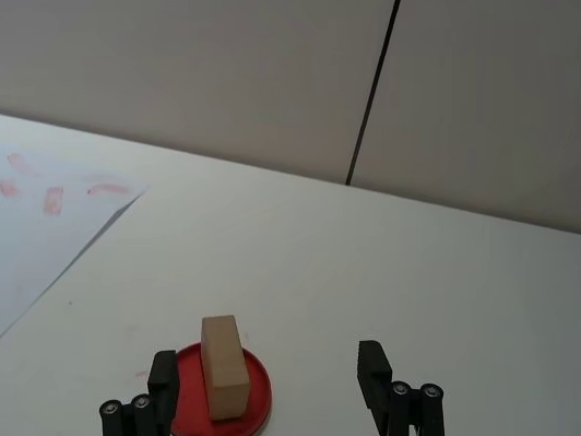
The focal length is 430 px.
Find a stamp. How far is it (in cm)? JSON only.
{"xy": [223, 366], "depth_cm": 20.2}
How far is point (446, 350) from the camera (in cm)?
28.8
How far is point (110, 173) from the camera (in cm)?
39.7
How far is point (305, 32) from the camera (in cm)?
34.9
